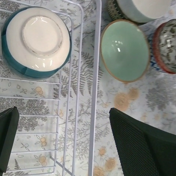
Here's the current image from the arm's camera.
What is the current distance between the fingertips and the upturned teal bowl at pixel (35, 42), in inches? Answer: 4.3in
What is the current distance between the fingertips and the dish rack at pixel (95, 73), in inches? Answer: 3.4in
